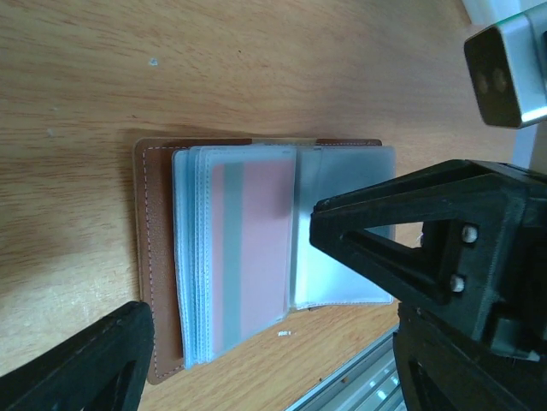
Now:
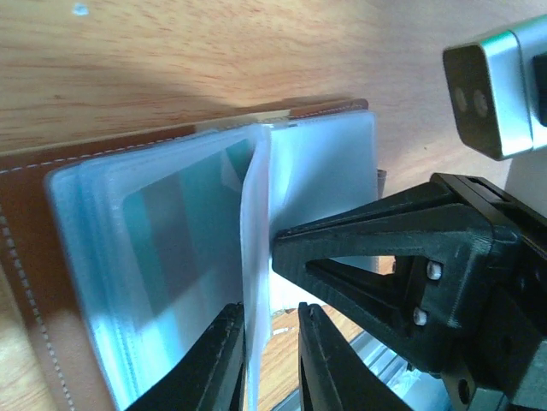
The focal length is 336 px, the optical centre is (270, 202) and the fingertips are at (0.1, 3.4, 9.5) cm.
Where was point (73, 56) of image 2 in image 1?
[146, 90]
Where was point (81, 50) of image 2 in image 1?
[151, 87]
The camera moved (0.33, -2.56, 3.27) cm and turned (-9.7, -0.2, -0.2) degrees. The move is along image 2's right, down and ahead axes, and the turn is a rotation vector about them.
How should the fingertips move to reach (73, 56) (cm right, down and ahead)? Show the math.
Match in image 1: (146, 90)
Lens distortion: small
With the camera's turn undone = (146, 90) rotated by (9.7, 0.2, 0.2) degrees = (139, 22)
Parallax in x = 139 - 73 = 66 px
Pixels from centre = 139 - 270 = -131 px
Depth = (focal length * move right - pixels from centre * move ahead) / parallax = (336 * 0.33 - (-131) * 3.27) / 66 = (110.88 - (-428.37)) / 66 = 539.25 / 66 = 8.2 cm
Right of the camera = (x - centre x) * depth / focal length = (73 - 270) * 8.2 / 336 = -4.8 cm
Down from the camera = (y - centre y) * depth / focal length = (56 - 202) * 8.2 / 336 = -3.6 cm
From the fingertips = (right, down, depth) - fingertips = (-4.8, -3.6, 8.2) - (0.1, 3.4, 9.5) = (-4.9, -7.0, -1.3) cm
Between the fingers? no
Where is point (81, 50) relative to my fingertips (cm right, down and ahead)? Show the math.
Match in image 1: (151, 87)
Lens distortion: small
With the camera's turn undone = (151, 87) rotated by (9.7, 0.2, 0.2) degrees = (144, 19)
Parallax in x = 144 - 81 = 63 px
Pixels from centre = 144 - 270 = -126 px
Depth = (focal length * move right - pixels from centre * move ahead) / parallax = (336 * 0.33 - (-126) * 3.27) / 63 = (110.88 - (-412.02)) / 63 = 522.9 / 63 = 8.3 cm
Right of the camera = (x - centre x) * depth / focal length = (81 - 270) * 8.3 / 336 = -4.7 cm
Down from the camera = (y - centre y) * depth / focal length = (50 - 202) * 8.3 / 336 = -3.8 cm
From the fingertips = (right, down, depth) - fingertips = (-4.7, -3.8, 8.3) - (0.1, 3.4, 9.5) = (-4.8, -7.2, -1.2) cm
Between the fingers? no
